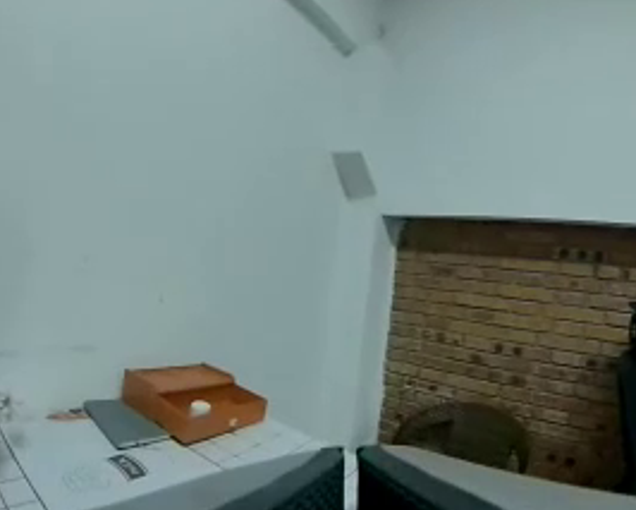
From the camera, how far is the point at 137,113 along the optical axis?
84.1 centimetres

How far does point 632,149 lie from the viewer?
1022mm

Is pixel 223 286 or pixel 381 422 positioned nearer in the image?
pixel 223 286

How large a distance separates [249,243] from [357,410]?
0.895 meters

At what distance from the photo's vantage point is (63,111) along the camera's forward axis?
2.276 feet

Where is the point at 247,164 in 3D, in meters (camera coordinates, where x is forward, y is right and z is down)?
(1.155, -0.230, -0.296)

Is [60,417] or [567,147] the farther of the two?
[567,147]

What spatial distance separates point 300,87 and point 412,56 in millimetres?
638

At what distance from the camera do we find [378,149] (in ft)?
5.048

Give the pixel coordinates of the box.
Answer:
[192, 398]

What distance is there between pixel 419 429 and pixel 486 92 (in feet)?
4.708

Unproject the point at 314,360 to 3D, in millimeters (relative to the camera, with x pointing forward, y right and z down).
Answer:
(1495, -18, 448)

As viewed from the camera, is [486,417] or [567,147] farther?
[486,417]

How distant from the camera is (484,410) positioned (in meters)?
1.293

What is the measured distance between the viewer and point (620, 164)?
1045 millimetres

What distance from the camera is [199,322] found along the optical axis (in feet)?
3.381

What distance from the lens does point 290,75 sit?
1.282 meters

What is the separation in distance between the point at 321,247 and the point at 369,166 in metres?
0.400
